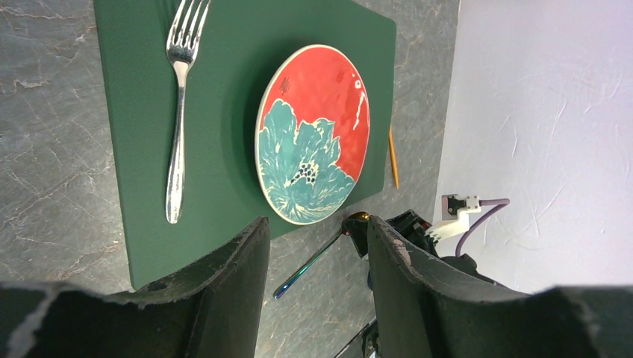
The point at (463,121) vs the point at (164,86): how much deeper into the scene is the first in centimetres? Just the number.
58.0
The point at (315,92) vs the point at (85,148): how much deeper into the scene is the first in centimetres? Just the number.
16.4
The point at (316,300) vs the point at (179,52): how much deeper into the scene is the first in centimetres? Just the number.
24.6
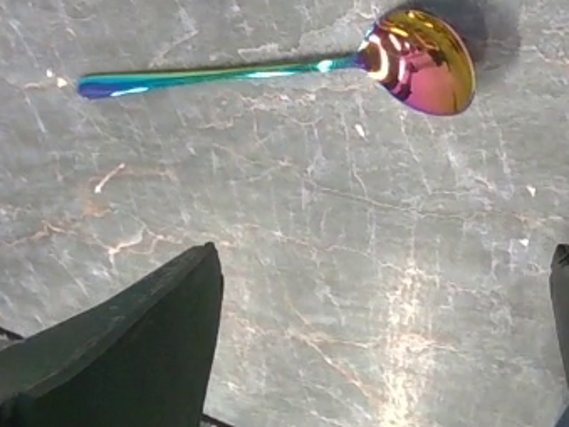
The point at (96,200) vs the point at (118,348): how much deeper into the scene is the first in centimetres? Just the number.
31.0
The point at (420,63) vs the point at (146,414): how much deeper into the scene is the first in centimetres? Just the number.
12.5
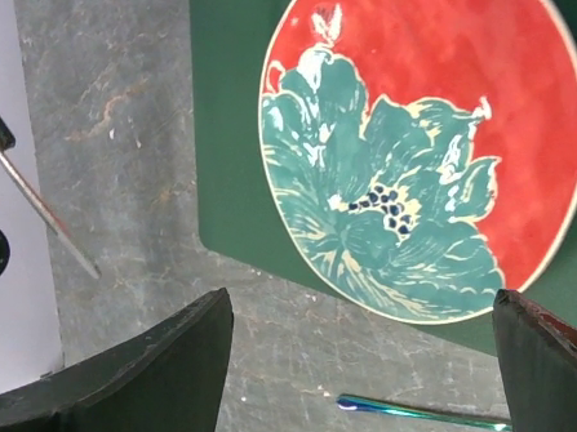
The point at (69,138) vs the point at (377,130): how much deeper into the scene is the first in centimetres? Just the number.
31.6
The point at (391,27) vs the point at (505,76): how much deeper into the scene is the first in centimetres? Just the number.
4.4
